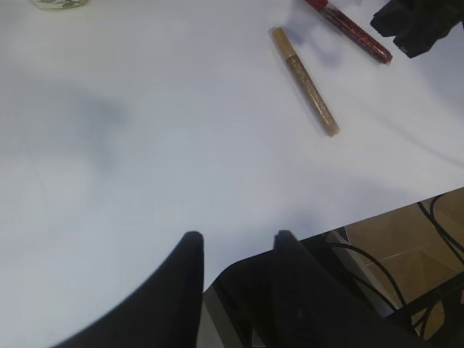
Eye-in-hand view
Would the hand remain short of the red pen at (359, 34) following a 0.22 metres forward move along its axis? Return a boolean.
True
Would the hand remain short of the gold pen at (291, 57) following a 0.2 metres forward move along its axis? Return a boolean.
True
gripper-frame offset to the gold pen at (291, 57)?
Right: 0.057 metres, then up: 0.041 metres, then forward: 0.291 metres
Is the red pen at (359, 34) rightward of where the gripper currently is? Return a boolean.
True
